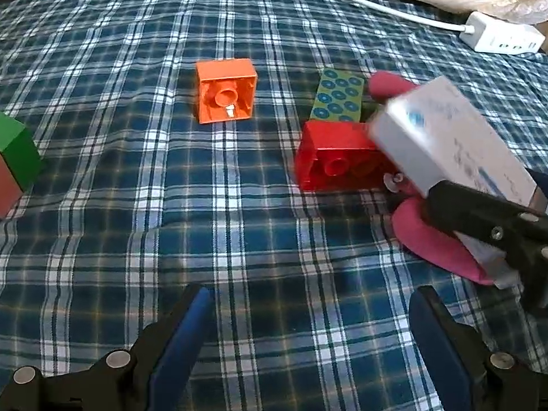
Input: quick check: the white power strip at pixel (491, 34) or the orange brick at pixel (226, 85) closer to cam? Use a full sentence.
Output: Comparing the white power strip at pixel (491, 34) and the orange brick at pixel (226, 85), the smaller distance from the camera belongs to the orange brick.
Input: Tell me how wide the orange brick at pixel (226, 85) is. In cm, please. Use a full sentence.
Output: Edge to edge, the orange brick at pixel (226, 85) spans 3.2 centimeters.
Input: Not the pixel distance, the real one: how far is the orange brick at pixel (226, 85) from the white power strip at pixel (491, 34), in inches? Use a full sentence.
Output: The direct distance between the orange brick at pixel (226, 85) and the white power strip at pixel (491, 34) works out to 13.7 inches.
